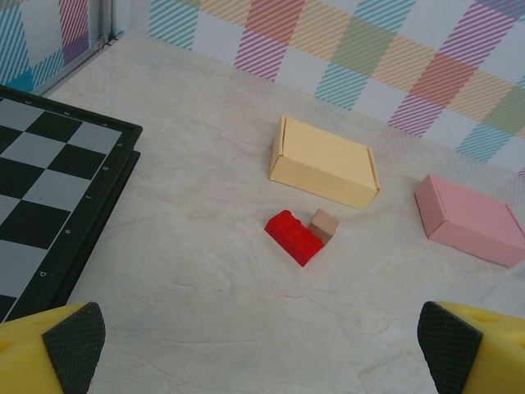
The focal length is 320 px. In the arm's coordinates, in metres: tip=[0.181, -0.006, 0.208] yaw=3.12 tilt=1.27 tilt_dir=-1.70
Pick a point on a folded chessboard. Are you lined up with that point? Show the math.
Folded chessboard: pixel (50, 198)
Where the gripper would land if lowered straight down: below the image
Gap right in the image ≈ -0.134 m
Gap up in the image ≈ 0.155 m
Image right, in the arm's axes = (cos(yaw), sin(yaw)) = (cos(3.12), sin(3.12)) = (-1.000, 0.022)
Image up, in the arm's axes = (-sin(yaw), cos(yaw)) = (-0.022, -1.000)
Move = gap right × image right + gap up × image up = -0.134 × (-1.000, 0.022) + 0.155 × (-0.022, -1.000) = (0.131, -0.158) m
Target = tip + move = (0.181, -0.006) + (0.131, -0.158) = (0.312, -0.164) m
Distance to move = √(0.131² + (-0.158)²) = 0.205 m
Lined up (within 0.02 m)? 0.205 ≥ 0.02, so no
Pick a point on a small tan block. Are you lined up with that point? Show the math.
Small tan block: pixel (323, 224)
Where the gripper would land if lowered straight down: below the image
Gap right in the image ≈ 0.138 m
Gap up in the image ≈ 0.206 m
Image right, in the arm's axes = (cos(yaw), sin(yaw)) = (cos(3.12), sin(3.12)) = (-1.000, 0.022)
Image up, in the arm's axes = (-sin(yaw), cos(yaw)) = (-0.022, -1.000)
Move = gap right × image right + gap up × image up = 0.138 × (-1.000, 0.022) + 0.206 × (-0.022, -1.000) = (-0.143, -0.203) m
Target = tip + move = (0.181, -0.006) + (-0.143, -0.203) = (0.038, -0.209) m
Distance to move = √((-0.143)² + (-0.203)²) = 0.248 m
Lined up (within 0.02 m)? 0.248 ≥ 0.02, so no
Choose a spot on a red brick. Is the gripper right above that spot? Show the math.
Red brick: pixel (294, 236)
Where the gripper would land if lowered straight down: below the image
Gap right in the image ≈ 0.103 m
Gap up in the image ≈ 0.187 m
Image right, in the arm's axes = (cos(yaw), sin(yaw)) = (cos(3.12), sin(3.12)) = (-1.000, 0.022)
Image up, in the arm's axes = (-sin(yaw), cos(yaw)) = (-0.022, -1.000)
Move = gap right × image right + gap up × image up = 0.103 × (-1.000, 0.022) + 0.187 × (-0.022, -1.000) = (-0.107, -0.185) m
Target = tip + move = (0.181, -0.006) + (-0.107, -0.185) = (0.074, -0.191) m
Distance to move = √((-0.107)² + (-0.185)²) = 0.214 m
Lined up (within 0.02 m)? 0.214 ≥ 0.02, so no
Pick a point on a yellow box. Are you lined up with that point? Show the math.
Yellow box: pixel (323, 162)
Where the gripper would land if lowered straight down: below the image
Gap right in the image ≈ 0.147 m
Gap up in the image ≈ 0.308 m
Image right, in the arm's axes = (cos(yaw), sin(yaw)) = (cos(3.12), sin(3.12)) = (-1.000, 0.022)
Image up, in the arm's axes = (-sin(yaw), cos(yaw)) = (-0.022, -1.000)
Move = gap right × image right + gap up × image up = 0.147 × (-1.000, 0.022) + 0.308 × (-0.022, -1.000) = (-0.154, -0.305) m
Target = tip + move = (0.181, -0.006) + (-0.154, -0.305) = (0.027, -0.311) m
Distance to move = √((-0.154)² + (-0.305)²) = 0.342 m
Lined up (within 0.02 m)? 0.342 ≥ 0.02, so no
